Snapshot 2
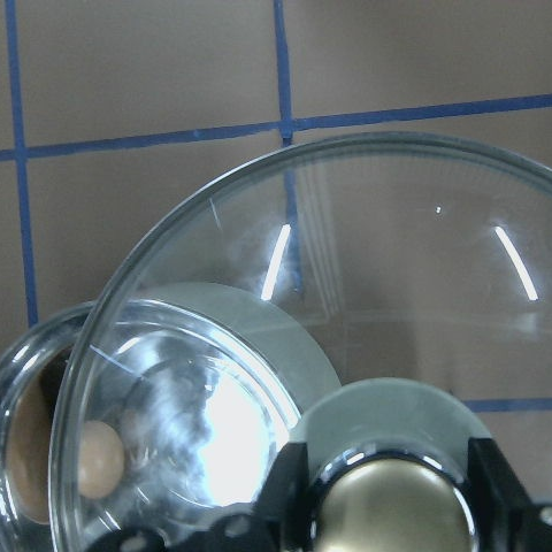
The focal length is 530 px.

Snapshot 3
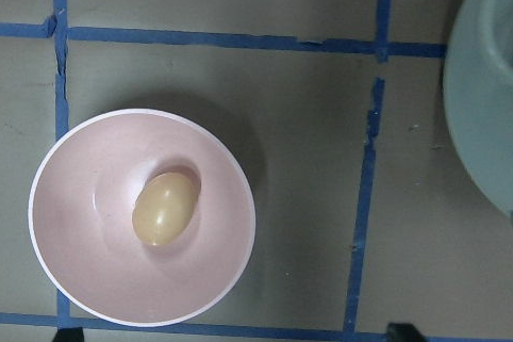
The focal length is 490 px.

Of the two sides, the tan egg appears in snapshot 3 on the left.
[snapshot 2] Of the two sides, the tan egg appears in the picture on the left.
